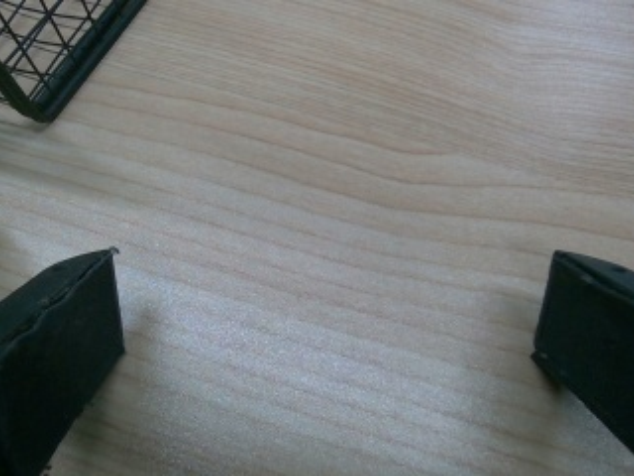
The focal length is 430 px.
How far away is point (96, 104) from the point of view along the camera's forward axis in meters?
0.124

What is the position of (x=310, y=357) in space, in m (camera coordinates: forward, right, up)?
(0.095, -0.002, -0.026)

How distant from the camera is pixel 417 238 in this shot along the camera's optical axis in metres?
0.109

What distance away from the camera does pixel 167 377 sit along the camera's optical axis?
91 millimetres

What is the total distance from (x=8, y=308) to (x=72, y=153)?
7.0 cm

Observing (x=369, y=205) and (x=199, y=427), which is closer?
(x=199, y=427)

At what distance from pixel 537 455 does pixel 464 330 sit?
2.7 cm

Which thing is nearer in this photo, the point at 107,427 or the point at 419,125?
the point at 107,427

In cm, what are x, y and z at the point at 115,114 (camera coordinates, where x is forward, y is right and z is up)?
(12.3, -5.9, 3.7)

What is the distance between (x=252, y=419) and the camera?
8.8 centimetres

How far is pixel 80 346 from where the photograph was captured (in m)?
0.068

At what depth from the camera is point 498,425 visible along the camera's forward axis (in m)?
0.090

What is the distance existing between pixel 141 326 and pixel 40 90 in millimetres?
80

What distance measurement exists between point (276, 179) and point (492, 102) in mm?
70

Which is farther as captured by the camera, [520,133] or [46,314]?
[520,133]

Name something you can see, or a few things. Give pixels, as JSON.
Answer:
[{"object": "basket", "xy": [20, 60]}]

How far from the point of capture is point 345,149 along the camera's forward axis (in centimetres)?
12.1

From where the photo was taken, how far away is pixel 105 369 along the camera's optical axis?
81 millimetres
